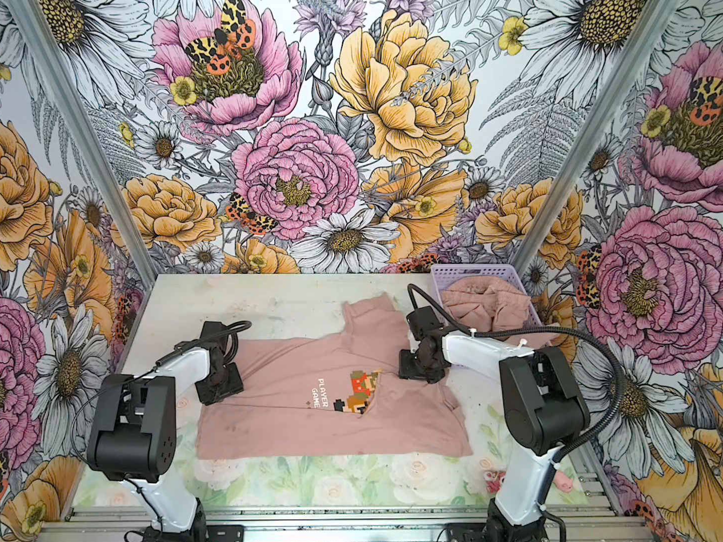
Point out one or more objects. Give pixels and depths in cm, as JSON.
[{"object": "pink garments in basket", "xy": [482, 303], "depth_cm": 107.4}, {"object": "lilac perforated plastic basket", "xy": [442, 274], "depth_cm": 118.0}]
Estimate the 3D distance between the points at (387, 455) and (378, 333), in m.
0.331
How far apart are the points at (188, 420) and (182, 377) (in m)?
0.373
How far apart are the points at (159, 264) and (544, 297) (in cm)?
120.3
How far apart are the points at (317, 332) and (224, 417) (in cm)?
34.9
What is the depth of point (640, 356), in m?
0.799
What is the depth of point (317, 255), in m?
1.219
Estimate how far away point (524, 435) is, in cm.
53.4
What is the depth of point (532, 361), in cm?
56.8
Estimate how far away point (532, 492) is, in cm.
60.0
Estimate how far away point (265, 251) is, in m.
1.206
